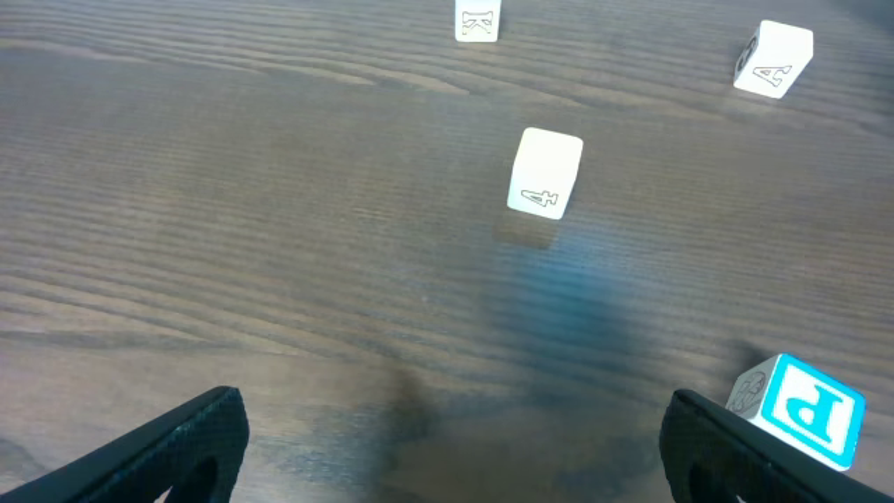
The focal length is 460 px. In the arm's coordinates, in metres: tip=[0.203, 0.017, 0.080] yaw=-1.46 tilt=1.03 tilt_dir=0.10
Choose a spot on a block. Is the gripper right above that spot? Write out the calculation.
Block: at (805, 407)
Going straight down, the gripper lands at: (444, 471)
Error right in the image ≈ 0.125 m
Error up in the image ≈ 0.016 m
Image right, in the arm's axes = (cos(yaw), sin(yaw)) = (cos(-1.46), sin(-1.46)) = (0.111, -0.994)
Image up, in the arm's axes = (-sin(yaw), cos(yaw)) = (0.994, 0.111)
Move = error right × image right + error up × image up = 0.125 × (0.111, -0.994) + 0.016 × (0.994, 0.111) = (0.030, -0.122) m
Goal = tip + move = (0.203, 0.017) + (0.030, -0.122) = (0.233, -0.105) m
Length of the move = √(0.030² + (-0.122)²) = 0.126 m
Lined up (within 0.02 m)? 0.126 ≥ 0.02, so no
